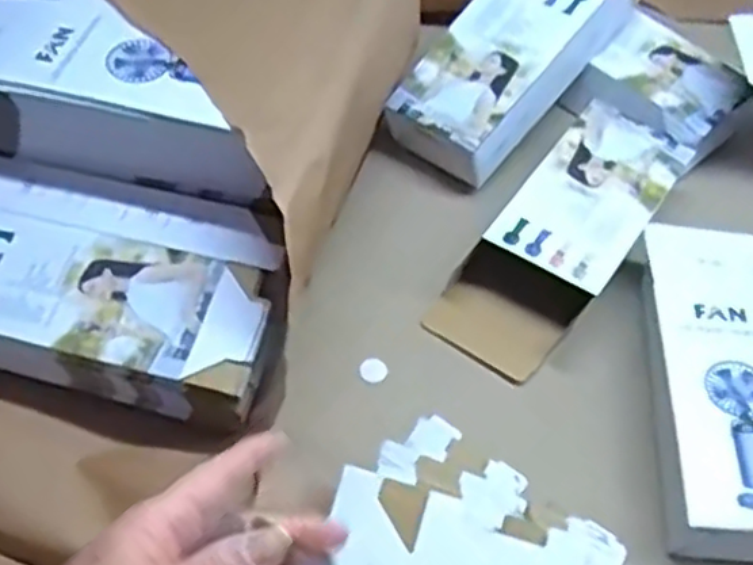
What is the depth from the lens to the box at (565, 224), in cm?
67.2
